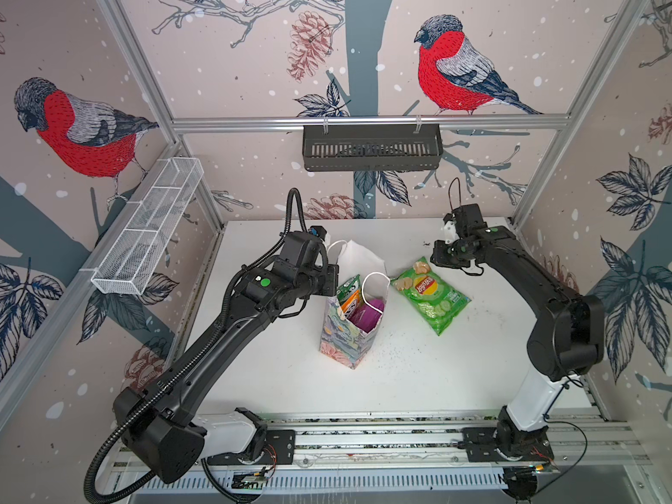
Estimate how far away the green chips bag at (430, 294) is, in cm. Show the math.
Opposite edges: (403, 269), (456, 318)
Actual span ≈ 21.5 cm
Apparent span = √((456 − 403)² + (318 − 269)²) = 72 px
Focal length ≈ 310 px
Distance = focal length × actual span ÷ apparent span = 310 × 21.5 ÷ 72 = 92.6 cm
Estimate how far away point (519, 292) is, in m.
0.572
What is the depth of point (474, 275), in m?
0.759
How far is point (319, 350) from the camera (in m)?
0.894
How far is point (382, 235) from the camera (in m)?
1.251
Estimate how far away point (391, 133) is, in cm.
95.7
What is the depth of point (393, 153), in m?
1.073
